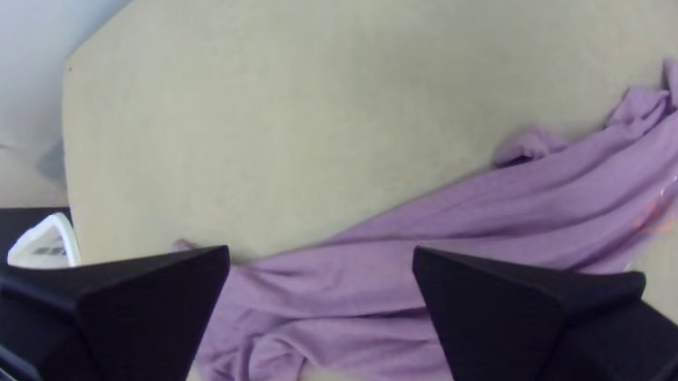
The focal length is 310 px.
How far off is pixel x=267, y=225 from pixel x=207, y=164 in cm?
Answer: 7.9 cm
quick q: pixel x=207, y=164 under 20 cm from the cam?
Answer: no
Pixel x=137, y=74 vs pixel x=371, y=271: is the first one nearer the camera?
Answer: no
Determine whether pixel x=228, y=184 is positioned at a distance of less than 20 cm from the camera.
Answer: no
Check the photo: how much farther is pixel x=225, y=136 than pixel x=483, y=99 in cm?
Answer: 3.9 cm
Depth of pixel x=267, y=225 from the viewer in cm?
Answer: 24.9 cm
